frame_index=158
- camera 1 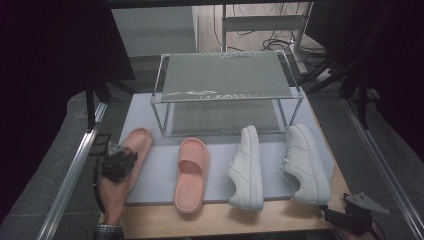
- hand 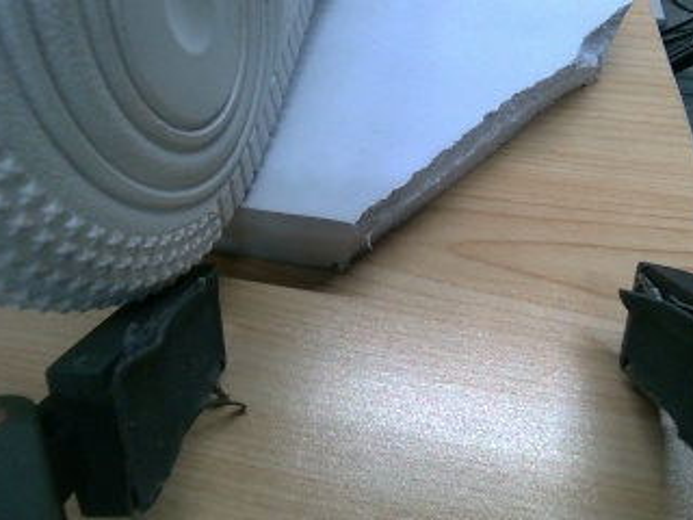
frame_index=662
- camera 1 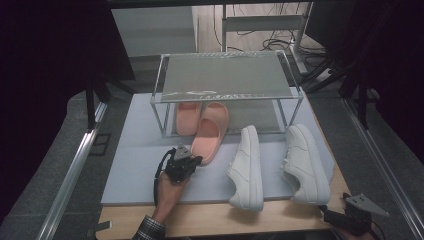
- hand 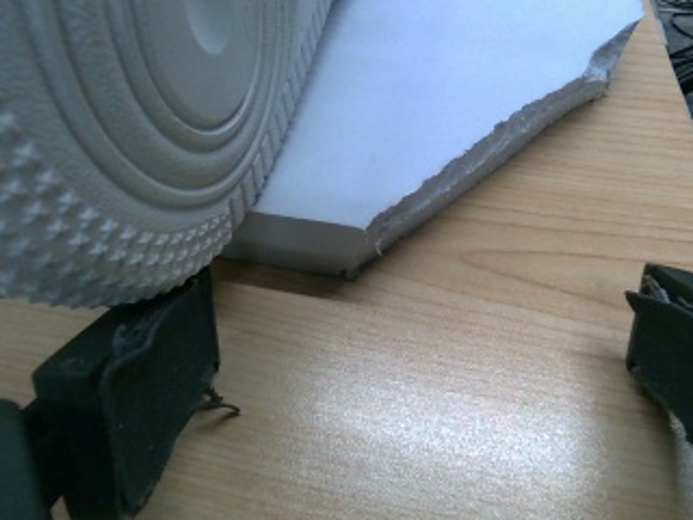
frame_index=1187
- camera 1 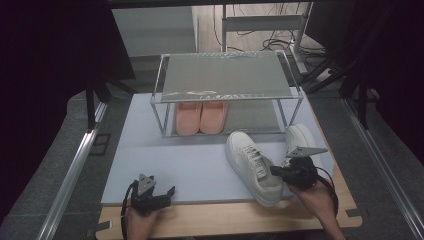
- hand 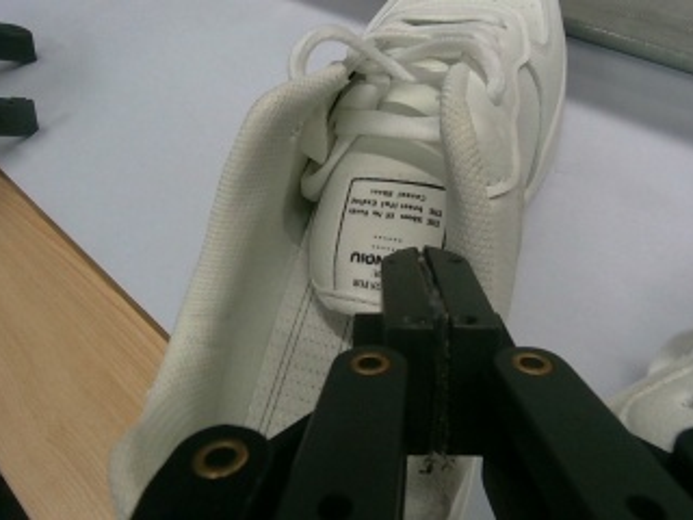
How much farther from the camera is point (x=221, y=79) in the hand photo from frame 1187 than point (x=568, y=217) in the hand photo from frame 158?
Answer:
0.174 m.
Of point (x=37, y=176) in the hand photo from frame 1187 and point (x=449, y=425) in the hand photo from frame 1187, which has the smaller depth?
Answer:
Point (x=449, y=425) in the hand photo from frame 1187.
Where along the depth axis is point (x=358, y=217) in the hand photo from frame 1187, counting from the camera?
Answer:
0.151 m.
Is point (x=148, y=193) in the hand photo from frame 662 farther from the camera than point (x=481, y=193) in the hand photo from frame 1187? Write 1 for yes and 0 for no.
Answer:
0
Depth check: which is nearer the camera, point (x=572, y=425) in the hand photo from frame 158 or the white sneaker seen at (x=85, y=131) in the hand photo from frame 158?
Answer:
The white sneaker seen at (x=85, y=131) in the hand photo from frame 158.
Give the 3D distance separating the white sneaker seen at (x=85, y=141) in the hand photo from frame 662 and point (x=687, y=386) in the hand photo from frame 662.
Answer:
0.094 m.
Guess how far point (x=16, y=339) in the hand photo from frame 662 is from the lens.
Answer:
0.119 m.
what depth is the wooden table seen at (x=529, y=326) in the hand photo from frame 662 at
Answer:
0.109 m.
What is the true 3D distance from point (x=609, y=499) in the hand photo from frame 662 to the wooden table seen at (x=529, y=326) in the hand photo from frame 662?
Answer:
0.038 m.
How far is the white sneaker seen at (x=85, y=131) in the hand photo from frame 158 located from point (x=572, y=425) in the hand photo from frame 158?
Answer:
0.101 m.
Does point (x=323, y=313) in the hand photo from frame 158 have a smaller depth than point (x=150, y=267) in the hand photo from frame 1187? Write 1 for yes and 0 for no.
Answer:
1
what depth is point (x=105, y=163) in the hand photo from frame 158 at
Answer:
0.065 m.
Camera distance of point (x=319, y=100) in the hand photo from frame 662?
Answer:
0.132 m.
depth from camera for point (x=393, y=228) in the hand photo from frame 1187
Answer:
0.147 m.
